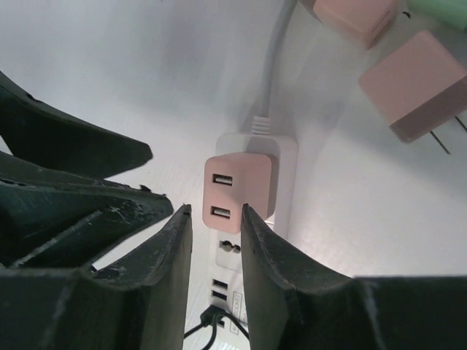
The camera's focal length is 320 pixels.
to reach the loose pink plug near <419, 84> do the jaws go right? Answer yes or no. Yes
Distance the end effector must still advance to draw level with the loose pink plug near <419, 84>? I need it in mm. 54 millimetres
